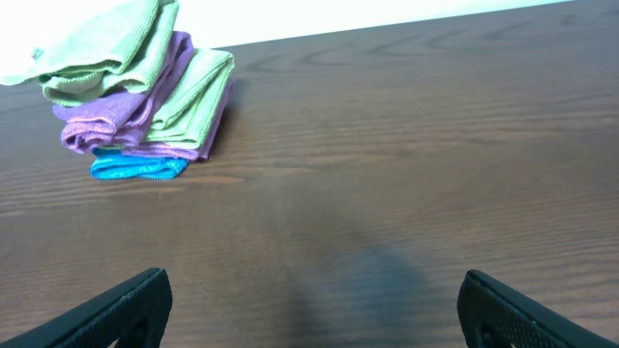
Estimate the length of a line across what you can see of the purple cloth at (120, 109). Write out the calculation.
Physical span ≈ 13.5 cm
Endpoints: (63, 145), (184, 70)
Apparent span = √((184 − 63)² + (145 − 70)²) = 142 px
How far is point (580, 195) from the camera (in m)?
0.27
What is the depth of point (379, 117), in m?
0.38
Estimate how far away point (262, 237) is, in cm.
27.0
